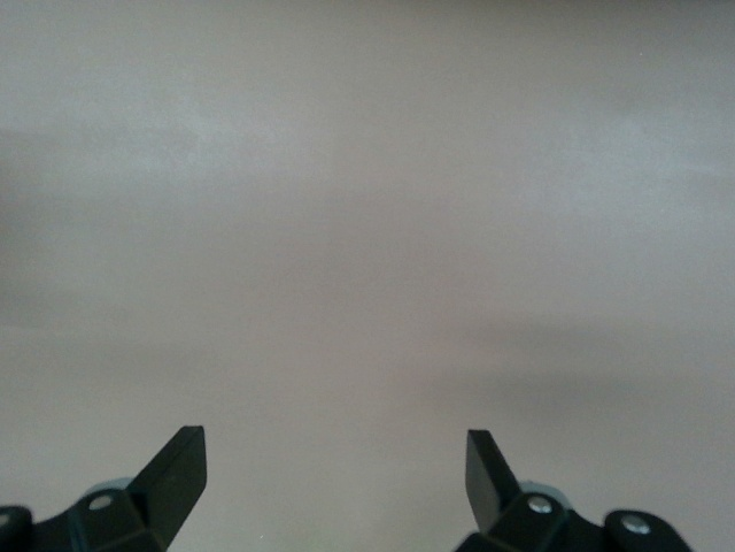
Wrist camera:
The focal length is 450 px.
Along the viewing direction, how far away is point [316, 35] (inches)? Roughly 20.9 in.
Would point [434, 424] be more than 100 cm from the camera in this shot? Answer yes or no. No.
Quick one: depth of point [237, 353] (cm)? Roughly 58.9 cm.
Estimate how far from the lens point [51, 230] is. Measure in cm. Roughly 56.7 cm.
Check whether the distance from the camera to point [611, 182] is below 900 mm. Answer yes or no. Yes.
